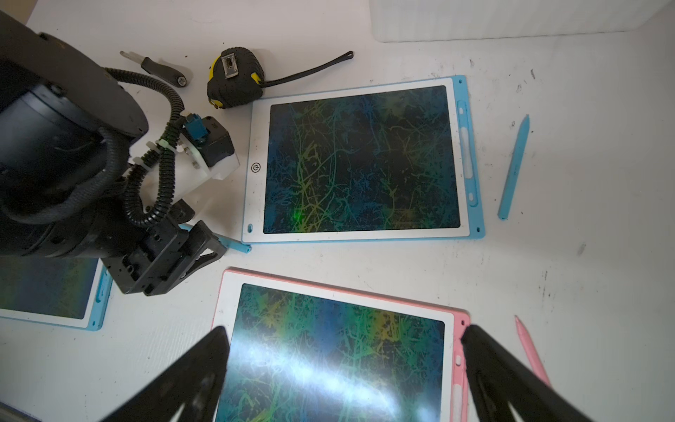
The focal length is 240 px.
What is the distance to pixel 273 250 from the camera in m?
0.288

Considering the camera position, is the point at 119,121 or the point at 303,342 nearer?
the point at 119,121

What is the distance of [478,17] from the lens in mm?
268

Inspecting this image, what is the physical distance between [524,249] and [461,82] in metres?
0.195

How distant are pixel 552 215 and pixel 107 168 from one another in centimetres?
38.5

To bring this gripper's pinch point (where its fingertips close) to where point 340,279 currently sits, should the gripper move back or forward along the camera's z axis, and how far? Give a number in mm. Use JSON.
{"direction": "forward", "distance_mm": 175}

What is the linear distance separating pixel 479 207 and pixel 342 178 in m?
0.156

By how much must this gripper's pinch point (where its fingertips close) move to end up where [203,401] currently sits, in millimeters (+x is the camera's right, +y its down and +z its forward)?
(-49, 13, -12)

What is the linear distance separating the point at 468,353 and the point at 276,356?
22.3 centimetres

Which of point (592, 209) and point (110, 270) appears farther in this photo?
point (592, 209)

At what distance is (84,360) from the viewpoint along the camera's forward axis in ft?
0.965

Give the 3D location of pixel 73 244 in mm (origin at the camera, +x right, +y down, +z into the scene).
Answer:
(-185, 24, 164)

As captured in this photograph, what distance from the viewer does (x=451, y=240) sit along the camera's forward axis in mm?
258

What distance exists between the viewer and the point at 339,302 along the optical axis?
26.1 centimetres

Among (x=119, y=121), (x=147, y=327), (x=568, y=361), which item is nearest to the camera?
(x=119, y=121)

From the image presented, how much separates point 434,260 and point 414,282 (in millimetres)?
31

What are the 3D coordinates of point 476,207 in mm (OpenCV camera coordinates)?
(150, -1, 259)

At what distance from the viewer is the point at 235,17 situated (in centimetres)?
37.5

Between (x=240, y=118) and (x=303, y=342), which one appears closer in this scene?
(x=303, y=342)

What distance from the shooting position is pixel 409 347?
0.242 metres

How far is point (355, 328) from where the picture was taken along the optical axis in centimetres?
25.3

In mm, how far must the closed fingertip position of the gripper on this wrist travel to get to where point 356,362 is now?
181

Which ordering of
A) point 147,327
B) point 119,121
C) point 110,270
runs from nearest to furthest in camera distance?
1. point 119,121
2. point 110,270
3. point 147,327

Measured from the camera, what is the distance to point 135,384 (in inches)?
10.96

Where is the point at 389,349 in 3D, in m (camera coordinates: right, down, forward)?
(0.051, 0.136, 0.244)

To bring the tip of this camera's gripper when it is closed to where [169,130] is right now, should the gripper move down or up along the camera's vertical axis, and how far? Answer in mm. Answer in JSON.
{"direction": "up", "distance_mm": 108}

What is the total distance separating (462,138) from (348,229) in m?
0.166
